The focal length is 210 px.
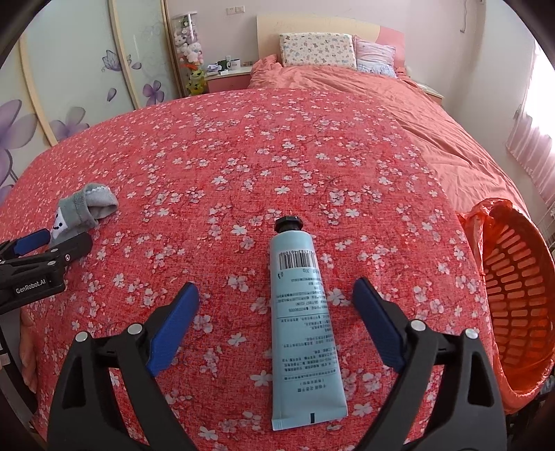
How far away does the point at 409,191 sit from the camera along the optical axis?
0.158 metres

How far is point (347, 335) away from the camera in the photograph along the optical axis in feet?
0.314

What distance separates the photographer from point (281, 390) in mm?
69

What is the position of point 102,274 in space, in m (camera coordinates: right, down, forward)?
(-0.129, 0.035, 0.116)

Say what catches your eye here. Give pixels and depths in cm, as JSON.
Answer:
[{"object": "light-blue plastic tube", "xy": [302, 305], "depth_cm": 9.0}, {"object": "red floral bedspread", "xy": [243, 146], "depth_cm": 19.9}]

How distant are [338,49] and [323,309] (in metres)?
1.991

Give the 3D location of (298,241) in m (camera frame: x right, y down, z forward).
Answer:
(0.011, 0.008, 0.108)

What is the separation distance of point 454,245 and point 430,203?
0.044 meters

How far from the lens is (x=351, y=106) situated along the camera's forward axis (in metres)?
0.269

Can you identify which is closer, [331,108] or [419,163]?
[419,163]

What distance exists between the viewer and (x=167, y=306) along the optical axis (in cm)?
8.1

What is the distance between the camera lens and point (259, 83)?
3.547 feet

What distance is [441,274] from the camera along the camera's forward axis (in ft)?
0.362

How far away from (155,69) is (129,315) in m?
1.983

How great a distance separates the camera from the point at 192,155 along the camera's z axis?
0.194 meters

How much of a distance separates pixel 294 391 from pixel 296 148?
18.9 cm

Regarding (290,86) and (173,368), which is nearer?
(173,368)
